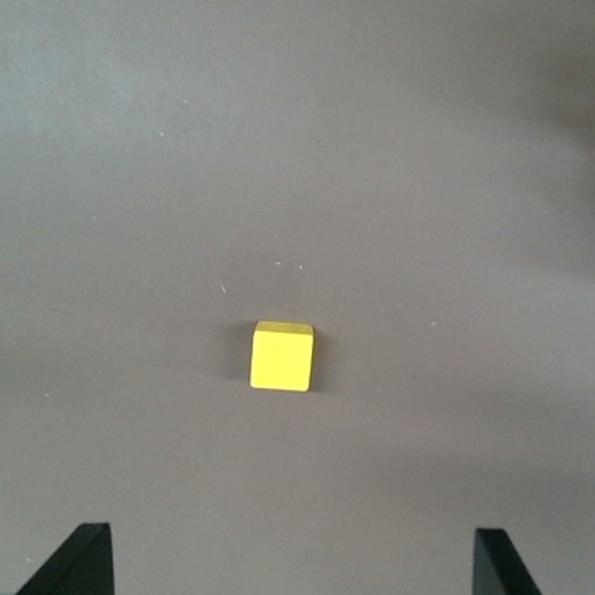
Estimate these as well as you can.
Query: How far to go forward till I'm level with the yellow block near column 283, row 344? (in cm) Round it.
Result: 36 centimeters.
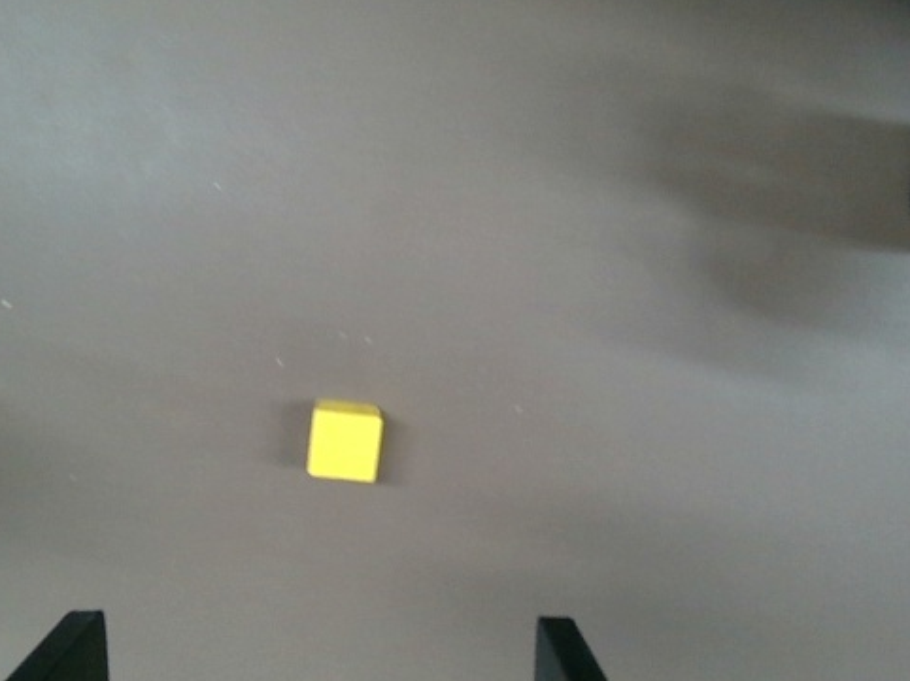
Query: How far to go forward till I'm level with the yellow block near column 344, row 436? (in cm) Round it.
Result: 37 centimeters.
